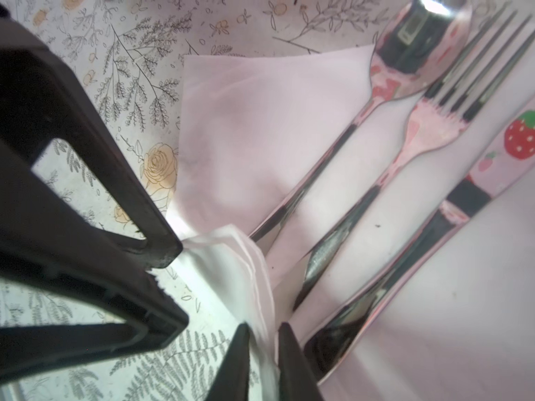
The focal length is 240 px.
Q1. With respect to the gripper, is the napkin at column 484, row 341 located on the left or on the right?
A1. Looks like right.

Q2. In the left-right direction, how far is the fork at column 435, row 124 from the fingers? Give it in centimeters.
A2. Roughly 8.1 cm right.

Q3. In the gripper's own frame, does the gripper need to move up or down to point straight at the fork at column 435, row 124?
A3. The gripper should go up.

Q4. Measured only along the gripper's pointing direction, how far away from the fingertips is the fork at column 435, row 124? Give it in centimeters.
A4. Around 5.0 cm forward.

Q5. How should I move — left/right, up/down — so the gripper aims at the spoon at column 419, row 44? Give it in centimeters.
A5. I'd say 7.0 cm right and 10.0 cm up.

